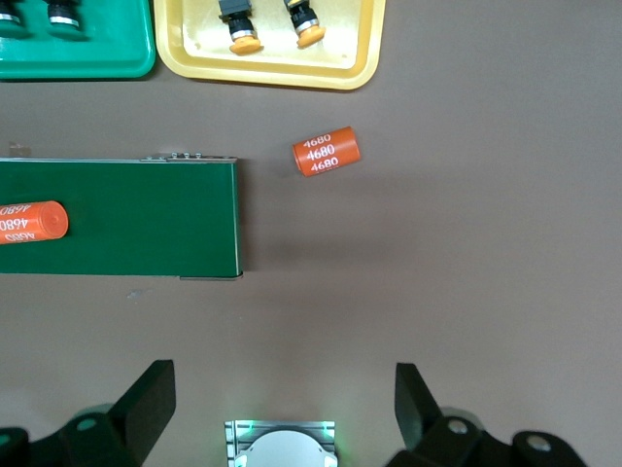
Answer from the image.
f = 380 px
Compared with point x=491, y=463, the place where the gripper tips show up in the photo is higher.
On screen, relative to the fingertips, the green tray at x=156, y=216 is higher.
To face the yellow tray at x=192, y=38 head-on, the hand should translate 5 inches left and 11 inches up.
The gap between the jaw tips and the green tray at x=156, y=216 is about 15 inches.
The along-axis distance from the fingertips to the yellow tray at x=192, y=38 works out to 13 inches.
